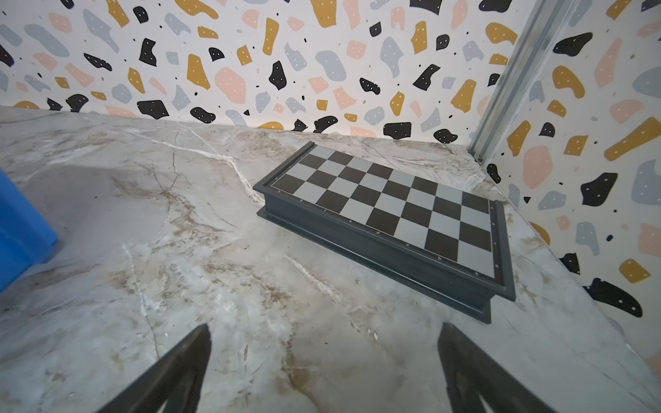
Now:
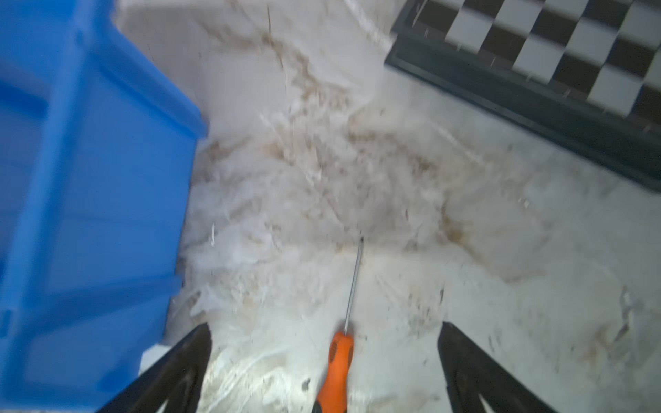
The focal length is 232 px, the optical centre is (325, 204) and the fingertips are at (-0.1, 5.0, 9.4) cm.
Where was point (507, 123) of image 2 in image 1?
[354, 260]
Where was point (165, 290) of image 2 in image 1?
out of view
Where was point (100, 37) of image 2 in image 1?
out of view
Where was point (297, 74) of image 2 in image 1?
[179, 216]
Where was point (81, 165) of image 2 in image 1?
out of view
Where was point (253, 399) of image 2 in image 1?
out of view
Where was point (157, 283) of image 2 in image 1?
out of view
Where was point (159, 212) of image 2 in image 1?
out of view
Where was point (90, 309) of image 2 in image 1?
out of view
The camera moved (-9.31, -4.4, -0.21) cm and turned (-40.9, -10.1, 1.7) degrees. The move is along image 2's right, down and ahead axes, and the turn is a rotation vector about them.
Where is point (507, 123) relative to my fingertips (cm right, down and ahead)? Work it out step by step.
Match in image 1: (354, 260)
Lens distortion: small
With the camera's turn undone = (354, 260) rotated by (40.9, 10.1, -1.7) degrees = (403, 80)
Parallax in x = 403 - 507 = -104 px
Pixels from centre = 403 - 325 = 78 px
Depth = (focal length × move right - pixels from centre × move ahead) / parallax = (232 × (-9.31) - 78 × (-0.21)) / (-104) = (-2159.92 - (-16.38)) / (-104) = -2143.54 / (-104) = 20.6 cm
Right of the camera ≈ 16.2 cm
Down from the camera ≈ -6.8 cm
From the fingertips = (right, down, depth) - fingertips = (16.2, -6.8, 20.6) - (-0.1, 5.0, 9.4) = (16.3, -11.8, 11.2) cm
If I closed now, would that point be between the fingertips? no
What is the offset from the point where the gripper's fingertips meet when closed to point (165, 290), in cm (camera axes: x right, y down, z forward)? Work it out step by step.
Match in image 1: out of view, so can't triangulate
Estimated depth ≈ 19.0 cm
Right of the camera ≈ -13.2 cm
Down from the camera ≈ 6.6 cm
From the fingertips = (right, down, depth) - fingertips = (-13.2, 6.6, 19.0) - (-0.1, 5.0, 9.4) = (-13.1, 1.6, 9.6) cm
If I closed now, would that point be between the fingertips? no
